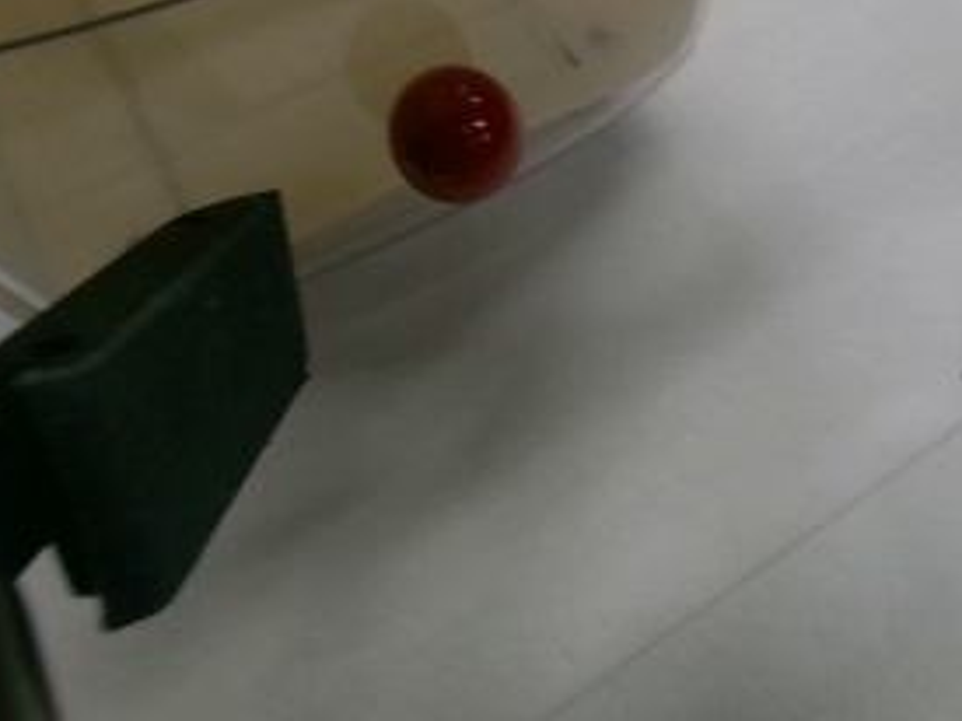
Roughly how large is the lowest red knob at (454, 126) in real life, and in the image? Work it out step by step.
Actual span ≈ 1.7 cm
Opposite edges: (454, 64), (454, 204)
Apparent span = 204 - 64 = 140 px
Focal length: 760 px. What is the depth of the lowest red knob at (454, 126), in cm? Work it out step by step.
Depth = focal length * actual span / apparent span = 760 * 1.7 / 140 = 9.2 cm
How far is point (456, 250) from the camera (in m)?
0.153
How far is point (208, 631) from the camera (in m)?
0.121
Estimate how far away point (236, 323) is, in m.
0.077
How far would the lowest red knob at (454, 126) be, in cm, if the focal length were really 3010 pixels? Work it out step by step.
Depth = focal length * actual span / apparent span = 3010 * 1.7 / 140 = 36.5 cm
